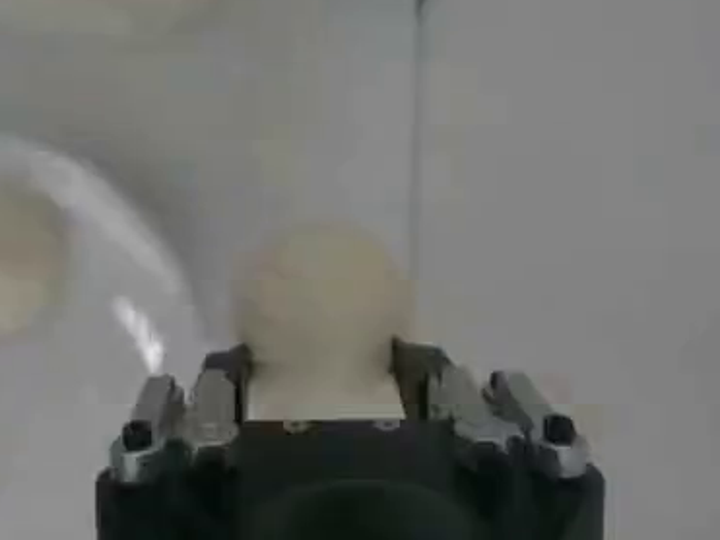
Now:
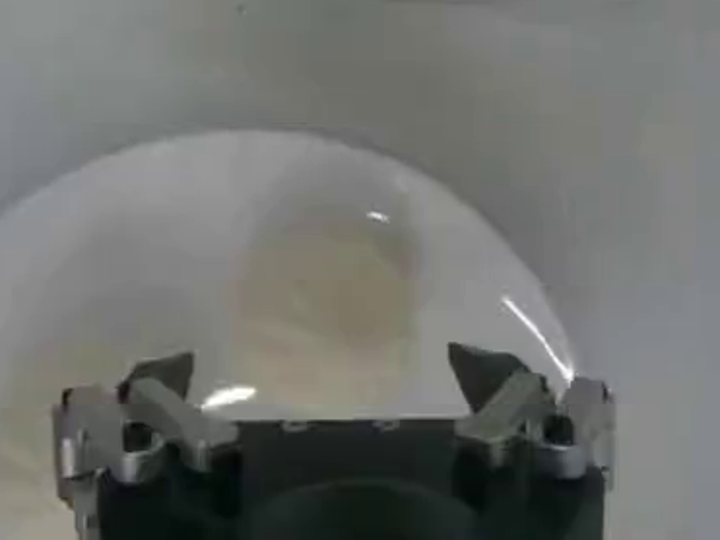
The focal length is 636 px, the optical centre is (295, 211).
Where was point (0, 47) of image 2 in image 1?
out of view
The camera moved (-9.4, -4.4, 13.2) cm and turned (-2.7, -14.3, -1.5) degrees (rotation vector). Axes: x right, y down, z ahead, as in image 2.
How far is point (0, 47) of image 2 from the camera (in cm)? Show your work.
Same point in image 1: out of view, so can't triangulate
Estimated depth ≈ 25.7 cm
